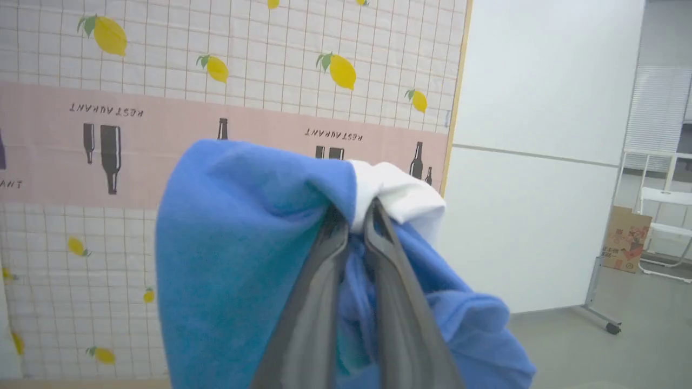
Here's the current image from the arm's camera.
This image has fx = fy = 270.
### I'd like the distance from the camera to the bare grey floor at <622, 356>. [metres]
Roughly 1.325 metres.

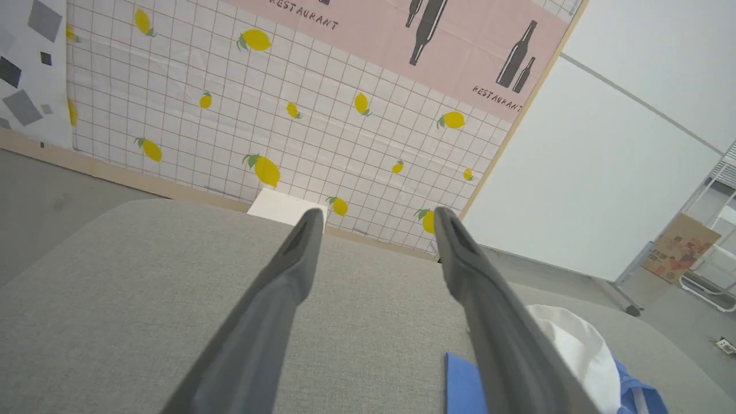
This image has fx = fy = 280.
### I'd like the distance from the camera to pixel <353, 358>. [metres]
Roughly 0.271 metres.

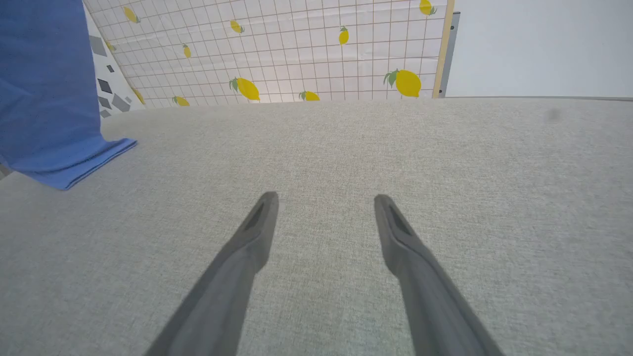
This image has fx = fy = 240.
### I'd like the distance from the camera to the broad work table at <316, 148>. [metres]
Roughly 0.257 metres.

